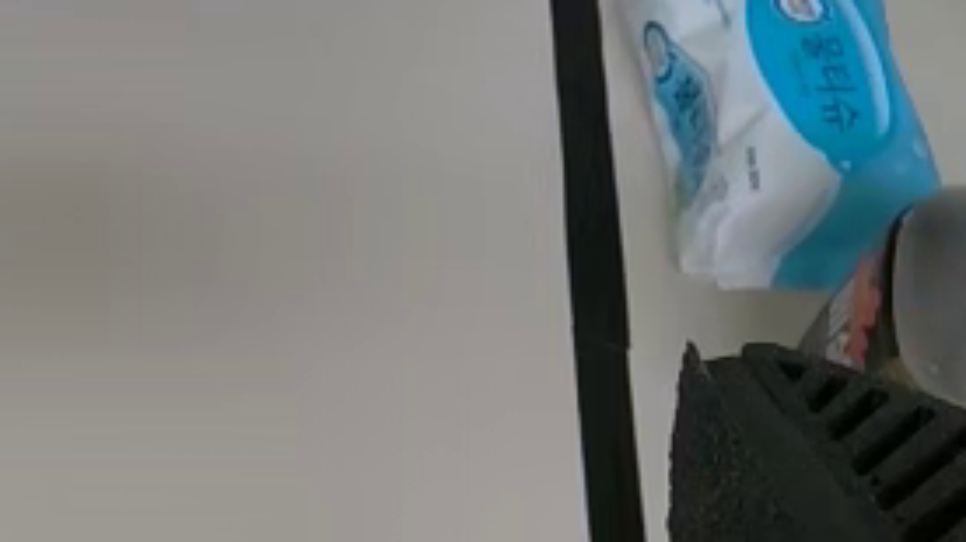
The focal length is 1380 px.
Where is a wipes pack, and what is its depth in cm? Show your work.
Position in the image: (792, 134)
Edge pixels: (663, 136), (902, 85)
Size in pixels = sqrt((902 - 663)^2 + (136 - 85)^2) = 244 px
Actual size: about 8.1 cm
Depth = focal length * actual size / size in pixels = 1380 * 8.1 / 244 = 45.8 cm
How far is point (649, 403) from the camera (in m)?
0.463
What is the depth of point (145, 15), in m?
0.524
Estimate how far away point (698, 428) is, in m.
0.107
